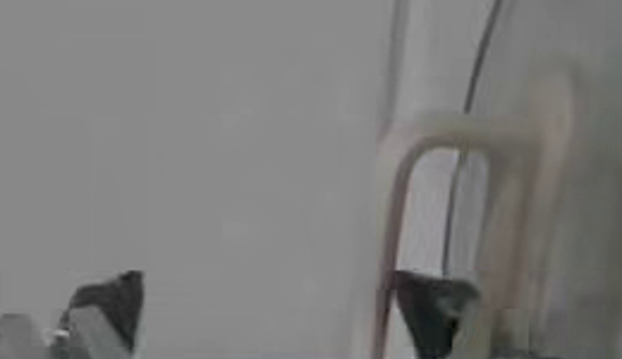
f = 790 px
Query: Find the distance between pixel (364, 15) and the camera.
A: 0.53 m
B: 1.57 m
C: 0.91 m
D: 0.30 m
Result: A
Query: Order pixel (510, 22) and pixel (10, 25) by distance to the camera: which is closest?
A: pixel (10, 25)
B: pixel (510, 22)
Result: B
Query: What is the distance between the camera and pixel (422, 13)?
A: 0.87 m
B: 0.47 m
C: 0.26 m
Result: B
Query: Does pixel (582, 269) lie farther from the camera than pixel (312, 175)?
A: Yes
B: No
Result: B
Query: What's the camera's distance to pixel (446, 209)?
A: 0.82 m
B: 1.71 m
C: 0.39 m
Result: C
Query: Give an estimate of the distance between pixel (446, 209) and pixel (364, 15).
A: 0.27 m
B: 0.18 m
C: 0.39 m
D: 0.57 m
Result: B
